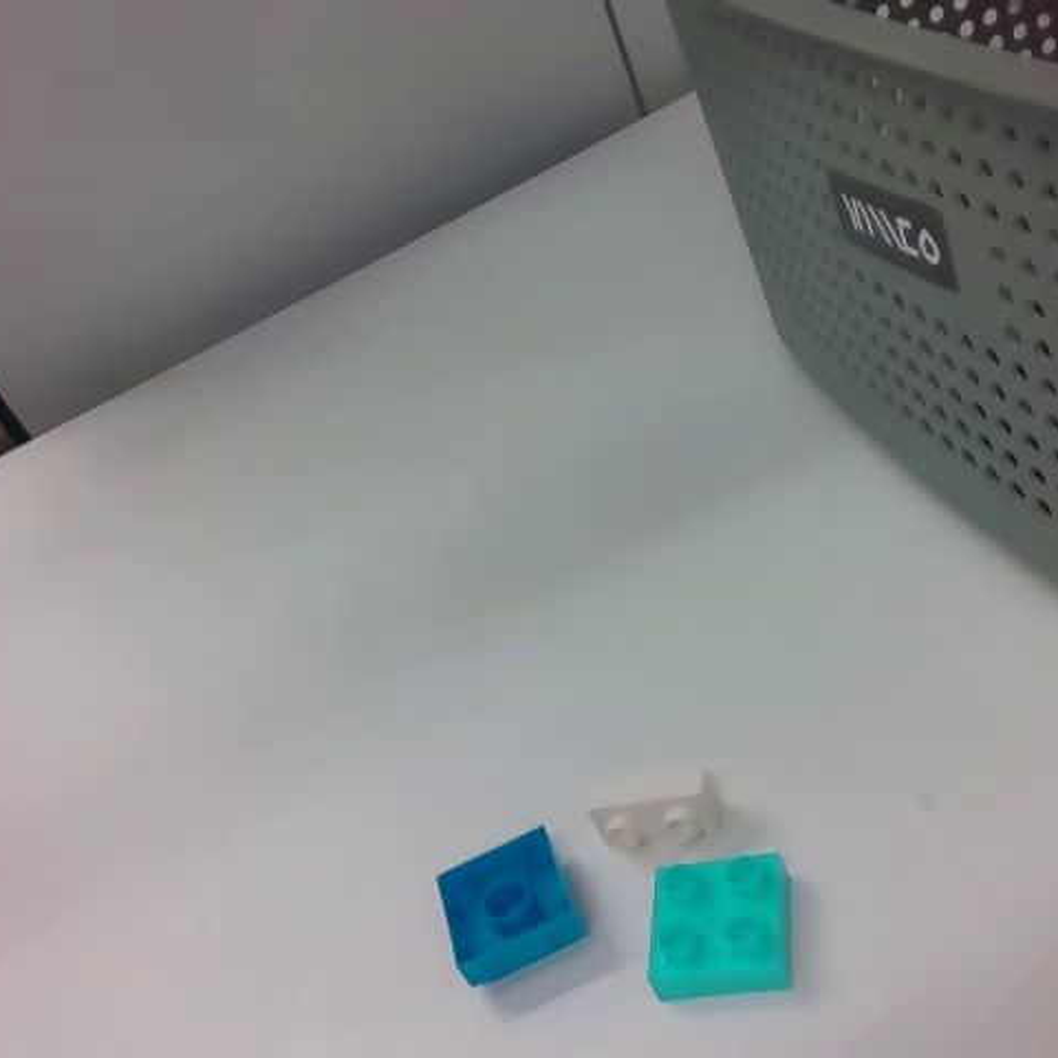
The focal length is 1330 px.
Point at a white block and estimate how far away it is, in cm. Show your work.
Location: (673, 805)
Opposite edges: (592, 819), (716, 802)
Apparent size = √((716 - 592)² + (819 - 802)²) = 125 px
Real size ≈ 3.3 cm
Depth = focal length · real size / apparent size = 1330 · 3.3 / 125 = 35.1 cm
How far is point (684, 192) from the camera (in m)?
0.649
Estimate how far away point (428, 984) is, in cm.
34.0
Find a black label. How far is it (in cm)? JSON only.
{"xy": [893, 225], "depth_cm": 33.2}
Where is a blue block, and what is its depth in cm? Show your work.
Location: (510, 904)
Opposite edges: (451, 935), (568, 879)
Apparent size = √((568 - 451)² + (935 - 879)²) = 130 px
Real size ≈ 3.2 cm
Depth = focal length · real size / apparent size = 1330 · 3.2 / 130 = 32.7 cm
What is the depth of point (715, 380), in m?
0.509
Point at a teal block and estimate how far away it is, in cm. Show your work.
Location: (721, 924)
Opposite edges: (653, 933), (789, 920)
Apparent size = √((789 - 653)² + (933 - 920)²) = 137 px
Real size ≈ 3.2 cm
Depth = focal length · real size / apparent size = 1330 · 3.2 / 137 = 31.1 cm
